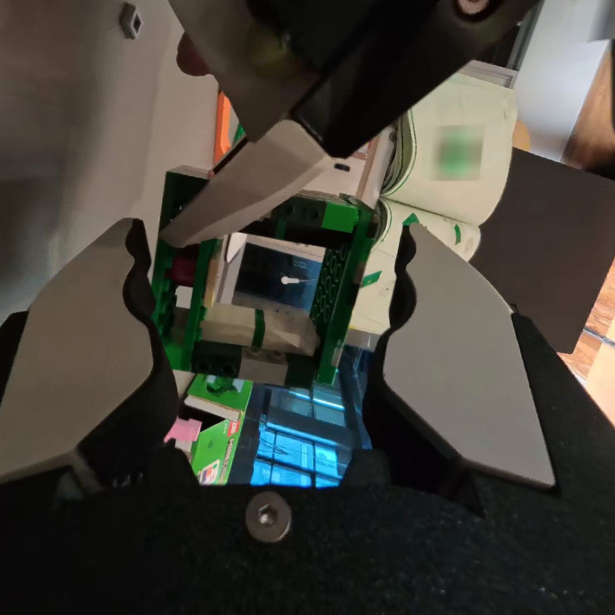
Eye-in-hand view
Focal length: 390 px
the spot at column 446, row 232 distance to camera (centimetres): 53.1
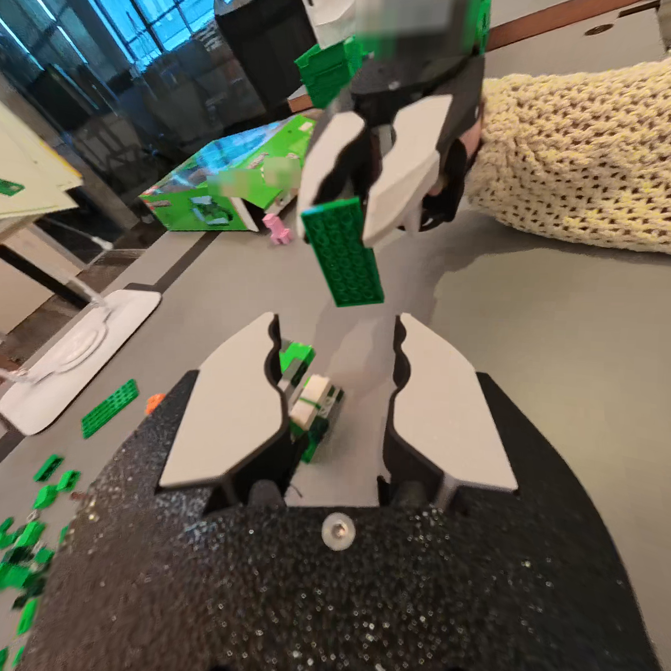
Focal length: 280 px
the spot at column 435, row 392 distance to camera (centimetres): 8.4
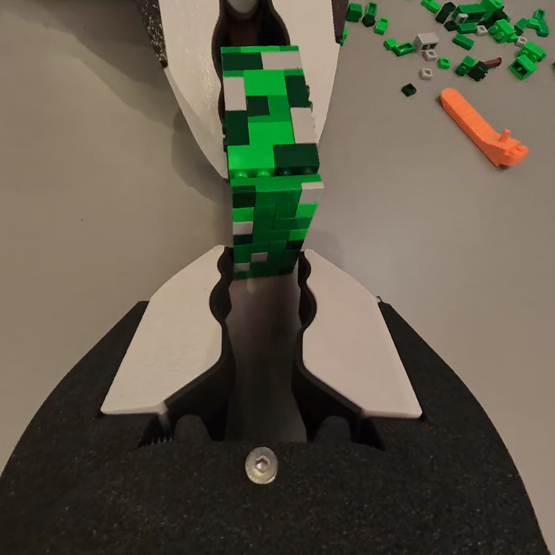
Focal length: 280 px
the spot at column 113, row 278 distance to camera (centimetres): 13.9
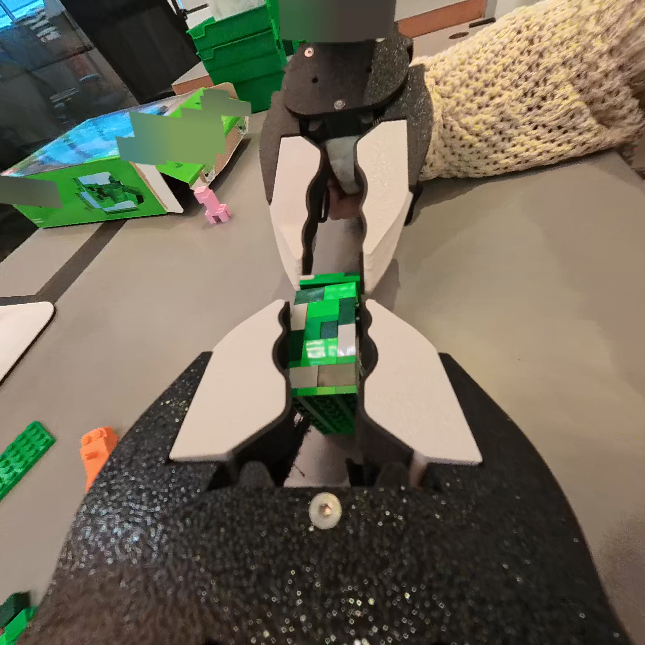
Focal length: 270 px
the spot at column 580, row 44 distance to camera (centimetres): 19.3
